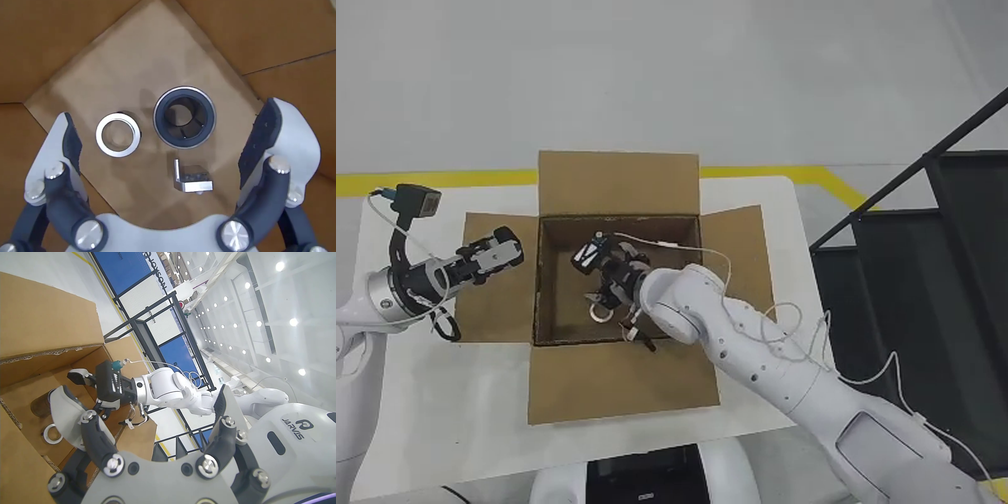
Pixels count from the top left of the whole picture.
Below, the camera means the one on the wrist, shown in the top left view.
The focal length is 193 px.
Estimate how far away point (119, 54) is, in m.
0.219
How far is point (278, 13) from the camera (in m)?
0.102
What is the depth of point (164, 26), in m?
0.217
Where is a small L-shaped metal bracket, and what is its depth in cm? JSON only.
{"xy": [191, 177], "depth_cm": 21.1}
